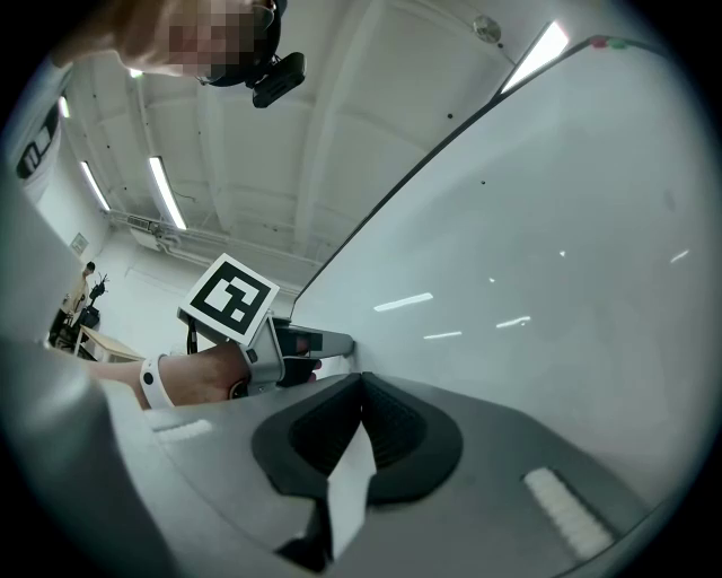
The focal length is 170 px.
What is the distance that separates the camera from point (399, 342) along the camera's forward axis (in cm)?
16.3

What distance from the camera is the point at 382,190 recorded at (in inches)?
90.39

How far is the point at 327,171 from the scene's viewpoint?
209.9cm

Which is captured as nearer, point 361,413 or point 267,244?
point 361,413

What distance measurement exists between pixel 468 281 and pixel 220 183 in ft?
11.005

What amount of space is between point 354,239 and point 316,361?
275 mm

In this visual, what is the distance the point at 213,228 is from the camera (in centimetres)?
267.2

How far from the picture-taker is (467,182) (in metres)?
0.151

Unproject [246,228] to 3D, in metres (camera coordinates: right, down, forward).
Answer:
(-2.285, -1.174, 2.909)

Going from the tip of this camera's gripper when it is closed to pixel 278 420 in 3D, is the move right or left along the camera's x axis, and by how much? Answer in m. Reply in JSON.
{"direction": "left", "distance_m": 0.025}

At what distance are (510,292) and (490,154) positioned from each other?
160mm

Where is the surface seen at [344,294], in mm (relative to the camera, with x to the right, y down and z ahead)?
(-33, 12, 320)

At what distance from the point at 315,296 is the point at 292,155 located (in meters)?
2.435

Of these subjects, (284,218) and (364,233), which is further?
(284,218)

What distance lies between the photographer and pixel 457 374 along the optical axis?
0.105 m

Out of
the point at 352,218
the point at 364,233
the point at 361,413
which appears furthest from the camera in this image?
the point at 352,218

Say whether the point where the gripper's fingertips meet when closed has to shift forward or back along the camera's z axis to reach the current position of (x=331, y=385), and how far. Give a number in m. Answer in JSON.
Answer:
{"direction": "back", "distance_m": 0.019}

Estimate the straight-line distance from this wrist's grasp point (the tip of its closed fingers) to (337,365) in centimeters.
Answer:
15.9

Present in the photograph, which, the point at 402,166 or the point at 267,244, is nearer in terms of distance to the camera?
the point at 402,166

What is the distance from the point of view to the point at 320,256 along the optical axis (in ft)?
10.626

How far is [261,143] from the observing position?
1.692m

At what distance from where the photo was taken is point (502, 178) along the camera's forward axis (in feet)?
0.378

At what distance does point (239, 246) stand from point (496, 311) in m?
3.637

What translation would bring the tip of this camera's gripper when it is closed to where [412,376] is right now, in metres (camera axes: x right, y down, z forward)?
(0.051, 0.024, 0.029)

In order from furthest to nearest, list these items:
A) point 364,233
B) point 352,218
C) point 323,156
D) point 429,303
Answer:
point 352,218 → point 323,156 → point 364,233 → point 429,303

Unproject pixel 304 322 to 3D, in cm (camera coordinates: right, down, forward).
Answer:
(-18.0, 10.7, 50.9)

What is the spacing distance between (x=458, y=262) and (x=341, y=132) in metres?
2.441
